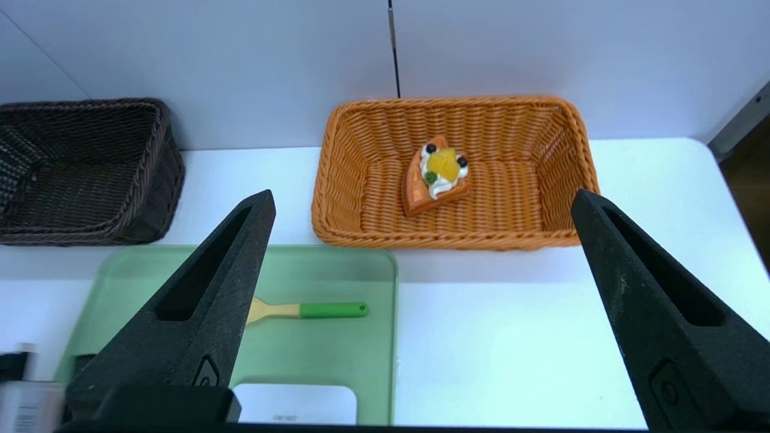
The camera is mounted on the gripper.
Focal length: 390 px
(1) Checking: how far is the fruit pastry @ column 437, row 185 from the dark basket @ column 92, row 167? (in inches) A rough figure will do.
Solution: 20 in
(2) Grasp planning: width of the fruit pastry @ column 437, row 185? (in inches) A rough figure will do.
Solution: 3 in
